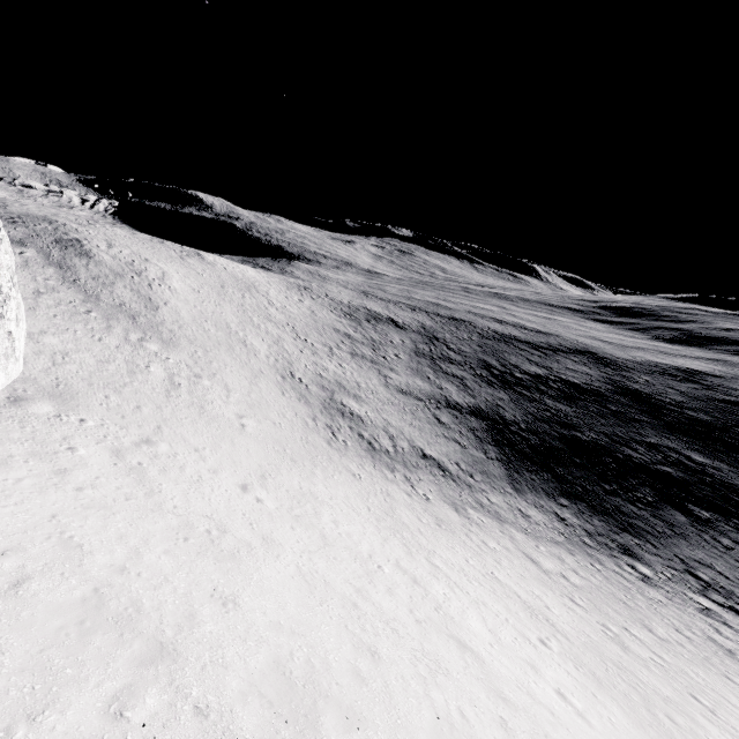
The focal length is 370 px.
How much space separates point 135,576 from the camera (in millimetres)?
9219

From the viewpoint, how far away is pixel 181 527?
12312mm

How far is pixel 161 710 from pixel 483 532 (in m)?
24.3

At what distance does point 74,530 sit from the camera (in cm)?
987

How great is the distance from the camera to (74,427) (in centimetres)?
1509

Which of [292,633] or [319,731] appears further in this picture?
[292,633]

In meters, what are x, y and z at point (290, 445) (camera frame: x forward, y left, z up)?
(26.09, 5.59, -5.34)

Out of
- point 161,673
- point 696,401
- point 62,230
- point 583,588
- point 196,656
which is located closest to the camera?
point 161,673

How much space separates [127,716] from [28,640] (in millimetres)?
2347

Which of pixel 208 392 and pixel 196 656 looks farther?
pixel 208 392

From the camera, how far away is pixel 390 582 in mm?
15367

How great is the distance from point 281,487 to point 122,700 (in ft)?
44.6

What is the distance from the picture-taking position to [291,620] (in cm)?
1017

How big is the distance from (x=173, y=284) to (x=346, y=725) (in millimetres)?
40388

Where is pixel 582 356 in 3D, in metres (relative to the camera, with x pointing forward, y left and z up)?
(75.00, -43.24, 2.70)

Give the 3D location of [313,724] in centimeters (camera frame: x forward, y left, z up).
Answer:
(736, 112, -708)

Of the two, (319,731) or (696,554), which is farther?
(696,554)

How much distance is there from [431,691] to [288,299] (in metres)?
55.8

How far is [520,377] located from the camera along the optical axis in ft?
196

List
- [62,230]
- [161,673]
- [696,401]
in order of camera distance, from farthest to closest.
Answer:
[696,401], [62,230], [161,673]

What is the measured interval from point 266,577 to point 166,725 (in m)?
5.47

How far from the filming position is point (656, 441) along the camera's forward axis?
46.3 meters

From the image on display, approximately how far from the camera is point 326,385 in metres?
38.7
